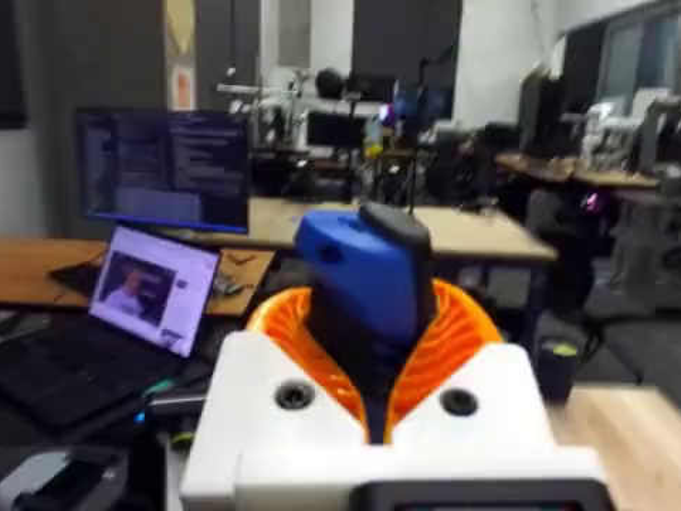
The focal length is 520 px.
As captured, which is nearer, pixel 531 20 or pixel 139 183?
pixel 139 183

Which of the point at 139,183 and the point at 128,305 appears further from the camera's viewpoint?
the point at 139,183

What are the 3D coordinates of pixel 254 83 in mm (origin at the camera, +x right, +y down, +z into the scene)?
(-915, -1853, 5592)

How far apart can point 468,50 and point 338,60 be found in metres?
1.556

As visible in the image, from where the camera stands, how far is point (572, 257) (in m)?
2.200

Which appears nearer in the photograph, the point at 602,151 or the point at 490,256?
the point at 490,256

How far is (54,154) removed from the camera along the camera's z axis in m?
3.104

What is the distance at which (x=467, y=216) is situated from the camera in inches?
111.18

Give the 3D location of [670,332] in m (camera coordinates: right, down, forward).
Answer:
(2.045, 0.481, 3.120)

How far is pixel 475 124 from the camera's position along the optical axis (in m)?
6.325

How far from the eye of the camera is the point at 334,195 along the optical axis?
4.265 metres

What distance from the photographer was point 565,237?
2.205 metres

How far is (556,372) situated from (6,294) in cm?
143.0

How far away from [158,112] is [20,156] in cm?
180.0

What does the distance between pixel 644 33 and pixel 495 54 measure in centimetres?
156.3

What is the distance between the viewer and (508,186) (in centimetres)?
562.3

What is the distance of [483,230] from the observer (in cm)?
250.7
